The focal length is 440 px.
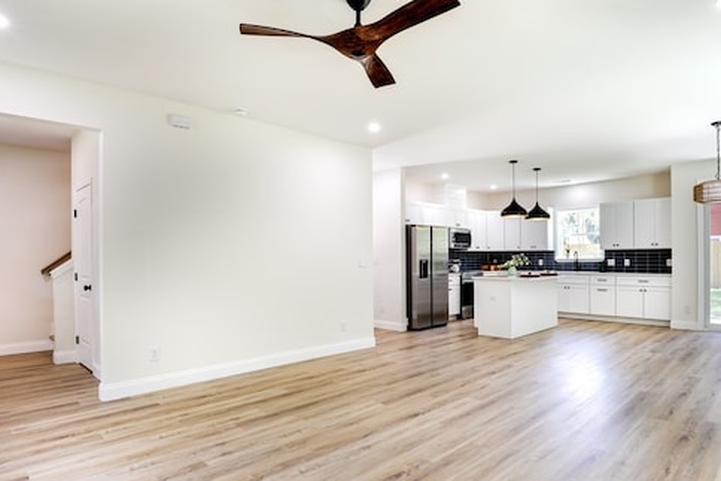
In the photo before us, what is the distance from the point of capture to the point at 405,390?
13.1ft

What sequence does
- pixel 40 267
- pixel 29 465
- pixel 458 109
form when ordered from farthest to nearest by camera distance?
pixel 40 267 → pixel 458 109 → pixel 29 465

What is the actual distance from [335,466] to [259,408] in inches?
47.2

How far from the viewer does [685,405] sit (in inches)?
138

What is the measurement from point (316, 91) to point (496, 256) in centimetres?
731

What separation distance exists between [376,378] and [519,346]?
2456 millimetres

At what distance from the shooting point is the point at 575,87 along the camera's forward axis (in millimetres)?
3957

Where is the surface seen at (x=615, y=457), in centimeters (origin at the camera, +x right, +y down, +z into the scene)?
(155, 132, 262)

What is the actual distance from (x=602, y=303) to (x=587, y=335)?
1867mm

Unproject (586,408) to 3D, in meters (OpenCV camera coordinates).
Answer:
(1.80, 1.34, 3.45)

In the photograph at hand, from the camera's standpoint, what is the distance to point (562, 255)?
9308 mm

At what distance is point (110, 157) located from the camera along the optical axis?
3975 mm

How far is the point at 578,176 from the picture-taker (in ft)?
27.4

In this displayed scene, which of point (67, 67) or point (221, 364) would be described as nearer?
point (67, 67)

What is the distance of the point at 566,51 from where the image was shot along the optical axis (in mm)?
3277

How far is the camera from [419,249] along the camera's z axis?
7423mm

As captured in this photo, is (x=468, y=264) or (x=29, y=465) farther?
(x=468, y=264)

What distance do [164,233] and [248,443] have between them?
2217mm

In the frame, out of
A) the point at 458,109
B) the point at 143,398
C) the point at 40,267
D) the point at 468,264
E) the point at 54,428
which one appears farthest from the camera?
the point at 468,264

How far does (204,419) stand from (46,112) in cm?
274

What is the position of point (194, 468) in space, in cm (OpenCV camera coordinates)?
(-97, 134, 257)

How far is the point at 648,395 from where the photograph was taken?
12.4 ft

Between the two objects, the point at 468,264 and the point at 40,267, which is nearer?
the point at 40,267
